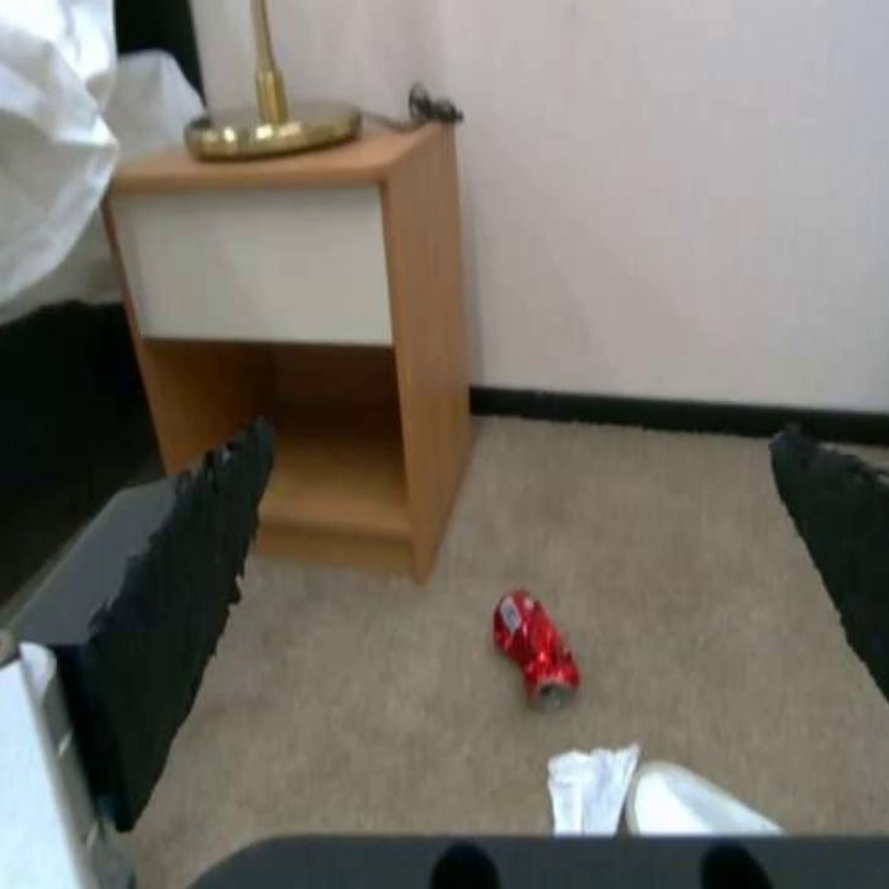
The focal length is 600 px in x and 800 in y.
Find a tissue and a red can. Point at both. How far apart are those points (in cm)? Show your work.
Tissue: at (589, 784), depth: about 62.1 cm
Red can: at (535, 648), depth: about 71.6 cm
Offset across the image: about 9.4 cm
Depth offset = 71.6 - 62.1 = 9.5 cm
Straight-line distance = sqrt(offset across the image^2 + depth offset^2) = sqrt(9.4^2 + 9.5^2) = 13.4 cm
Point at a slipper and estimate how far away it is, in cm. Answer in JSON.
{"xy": [694, 804], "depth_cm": 57.2}
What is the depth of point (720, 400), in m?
1.064
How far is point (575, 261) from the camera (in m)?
1.033
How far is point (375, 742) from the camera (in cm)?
68.9
